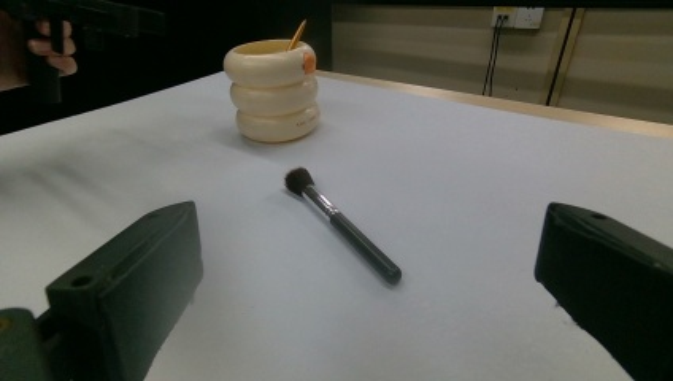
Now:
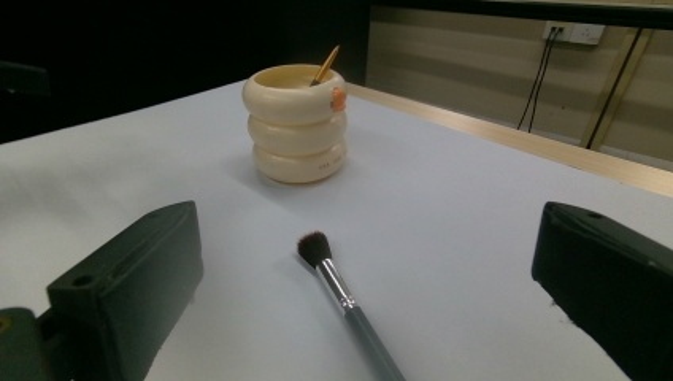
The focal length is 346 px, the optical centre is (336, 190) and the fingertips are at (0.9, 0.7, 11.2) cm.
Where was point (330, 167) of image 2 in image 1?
[307, 125]
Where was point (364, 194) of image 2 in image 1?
[338, 145]
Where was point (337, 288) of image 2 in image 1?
[321, 203]
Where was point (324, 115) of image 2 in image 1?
[297, 77]
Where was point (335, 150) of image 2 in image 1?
[309, 111]
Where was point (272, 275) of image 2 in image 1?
[265, 206]
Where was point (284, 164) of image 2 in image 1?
[265, 125]
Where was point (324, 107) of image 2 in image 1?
[297, 69]
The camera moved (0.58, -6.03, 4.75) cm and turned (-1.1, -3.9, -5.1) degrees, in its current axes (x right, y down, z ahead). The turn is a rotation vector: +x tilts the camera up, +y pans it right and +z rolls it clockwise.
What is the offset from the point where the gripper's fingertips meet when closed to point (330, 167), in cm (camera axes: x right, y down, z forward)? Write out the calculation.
In image 1: (307, 125)
Lens distortion: small
With the camera's turn undone = (307, 125) rotated by (1.1, 3.9, 5.1) degrees = (337, 117)
Shift in y = 117 - 167 = -50 px
Pixels from centre = 117 - 190 = -73 px
Depth = (focal length * move down - pixels from centre * move ahead) / shift = (346 * (-6.03) - (-73) * 4.75) / (-50) = (-2086.38 - (-346.75)) / (-50) = -1739.63 / (-50) = 34.8 cm
Right of the camera = (x - centre x) * depth / focal length = (330 - 336) * 34.8 / 346 = -0.6 cm
Down from the camera = (y - centre y) * depth / focal length = (167 - 190) * 34.8 / 346 = -2.3 cm
From the fingertips = (right, down, depth) - fingertips = (-0.6, -2.3, 34.8) - (0.9, 0.7, 11.2) = (-1.5, -3.0, 23.6) cm
Between the fingers? no
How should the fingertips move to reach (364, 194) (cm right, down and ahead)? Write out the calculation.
In image 1: (338, 145)
Lens distortion: small
With the camera's turn undone = (338, 145) rotated by (1.1, 3.9, 5.1) degrees = (366, 139)
Shift in y = 139 - 194 = -55 px
Pixels from centre = 139 - 190 = -51 px
Depth = (focal length * move down - pixels from centre * move ahead) / shift = (346 * (-6.03) - (-51) * 4.75) / (-55) = (-2086.38 - (-242.25)) / (-55) = -1844.13 / (-55) = 33.5 cm
Right of the camera = (x - centre x) * depth / focal length = (364 - 336) * 33.5 / 346 = 2.7 cm
Down from the camera = (y - centre y) * depth / focal length = (194 - 190) * 33.5 / 346 = 0.4 cm
From the fingertips = (right, down, depth) - fingertips = (2.7, 0.4, 33.5) - (0.9, 0.7, 11.2) = (1.8, -0.3, 22.3) cm
Between the fingers? no
